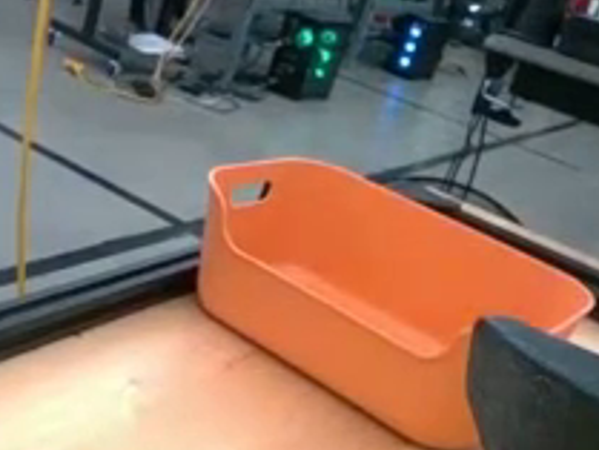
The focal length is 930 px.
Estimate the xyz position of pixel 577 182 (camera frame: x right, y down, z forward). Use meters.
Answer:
(1.015, -0.167, 3.722)

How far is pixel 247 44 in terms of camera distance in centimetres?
406.5

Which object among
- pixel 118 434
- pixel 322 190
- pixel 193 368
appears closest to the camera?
pixel 118 434

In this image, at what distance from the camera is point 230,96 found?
3.958 m

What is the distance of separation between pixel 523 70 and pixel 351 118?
3.019 m

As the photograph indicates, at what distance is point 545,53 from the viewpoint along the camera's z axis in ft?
3.711

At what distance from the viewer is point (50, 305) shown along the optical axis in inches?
17.89

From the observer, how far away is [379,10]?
14.576 ft

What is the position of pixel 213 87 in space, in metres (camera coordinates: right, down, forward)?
(-0.378, -0.591, 3.973)

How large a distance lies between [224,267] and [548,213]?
282.8 centimetres

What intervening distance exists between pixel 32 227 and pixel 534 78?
145.0 cm

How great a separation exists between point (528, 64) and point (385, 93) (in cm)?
377.4

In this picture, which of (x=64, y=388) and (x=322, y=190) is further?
(x=322, y=190)

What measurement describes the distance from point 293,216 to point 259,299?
147 millimetres

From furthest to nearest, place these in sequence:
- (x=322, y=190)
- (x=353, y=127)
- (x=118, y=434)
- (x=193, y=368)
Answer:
(x=353, y=127)
(x=322, y=190)
(x=193, y=368)
(x=118, y=434)

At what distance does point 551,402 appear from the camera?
9.5 centimetres

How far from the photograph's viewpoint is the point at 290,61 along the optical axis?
13.723 ft

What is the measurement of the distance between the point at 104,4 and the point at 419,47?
58.11 inches

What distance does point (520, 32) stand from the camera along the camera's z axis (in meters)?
1.135

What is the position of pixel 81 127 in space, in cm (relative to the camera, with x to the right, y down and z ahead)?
(-72.7, -32.4, 301.4)

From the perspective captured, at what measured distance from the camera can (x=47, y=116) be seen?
3002 millimetres

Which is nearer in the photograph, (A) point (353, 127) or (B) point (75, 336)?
(B) point (75, 336)

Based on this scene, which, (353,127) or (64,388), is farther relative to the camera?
(353,127)
